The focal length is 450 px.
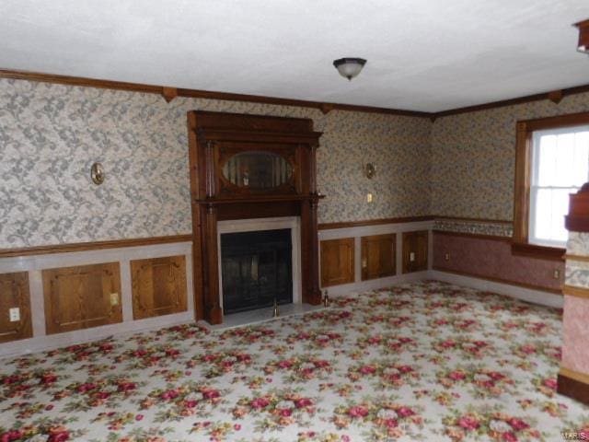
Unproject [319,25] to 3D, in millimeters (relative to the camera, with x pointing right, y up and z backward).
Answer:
(159, 1232, -2846)

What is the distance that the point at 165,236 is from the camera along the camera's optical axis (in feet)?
15.4

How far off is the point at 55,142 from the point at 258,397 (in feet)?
9.50

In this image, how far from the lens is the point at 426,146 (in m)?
6.71

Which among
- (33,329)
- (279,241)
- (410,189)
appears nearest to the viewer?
(33,329)

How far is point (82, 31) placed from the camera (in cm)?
288

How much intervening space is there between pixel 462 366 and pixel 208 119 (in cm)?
340

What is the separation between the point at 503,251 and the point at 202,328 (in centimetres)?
388

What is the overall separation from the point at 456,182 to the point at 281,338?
11.8 ft

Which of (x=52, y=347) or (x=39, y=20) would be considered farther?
(x=52, y=347)

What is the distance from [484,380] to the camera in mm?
3352

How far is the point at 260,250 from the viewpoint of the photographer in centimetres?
529

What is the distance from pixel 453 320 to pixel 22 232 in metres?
4.28

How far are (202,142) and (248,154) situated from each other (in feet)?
1.84

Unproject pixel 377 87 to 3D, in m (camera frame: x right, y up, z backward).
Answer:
(0.89, 1.41, -4.80)

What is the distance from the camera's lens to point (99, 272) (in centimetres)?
440

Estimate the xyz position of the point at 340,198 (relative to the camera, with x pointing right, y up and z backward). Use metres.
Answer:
(0.60, 0.29, -5.90)

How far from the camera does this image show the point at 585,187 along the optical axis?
2.99 meters

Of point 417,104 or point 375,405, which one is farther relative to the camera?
point 417,104

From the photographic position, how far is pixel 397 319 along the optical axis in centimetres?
486

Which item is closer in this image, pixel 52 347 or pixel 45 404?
pixel 45 404

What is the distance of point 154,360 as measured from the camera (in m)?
3.87

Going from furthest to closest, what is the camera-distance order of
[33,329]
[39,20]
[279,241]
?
[279,241], [33,329], [39,20]
